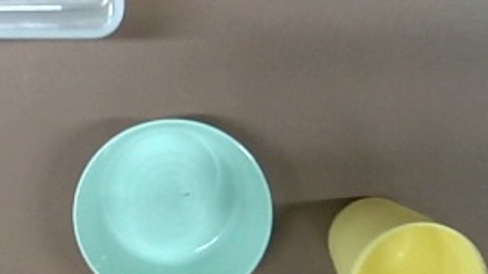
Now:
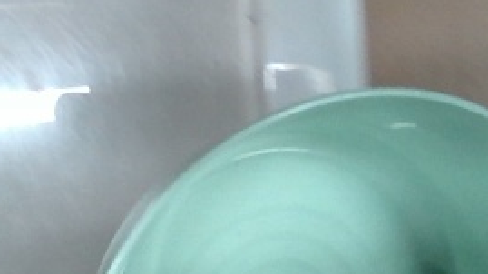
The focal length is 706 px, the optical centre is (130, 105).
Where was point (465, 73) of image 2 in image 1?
out of view
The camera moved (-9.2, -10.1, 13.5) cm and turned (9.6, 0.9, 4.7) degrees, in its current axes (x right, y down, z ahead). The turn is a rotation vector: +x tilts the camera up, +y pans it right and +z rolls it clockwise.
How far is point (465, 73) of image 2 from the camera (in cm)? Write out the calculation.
Same point in image 1: out of view, so can't triangulate
Depth ≈ 31.4 cm
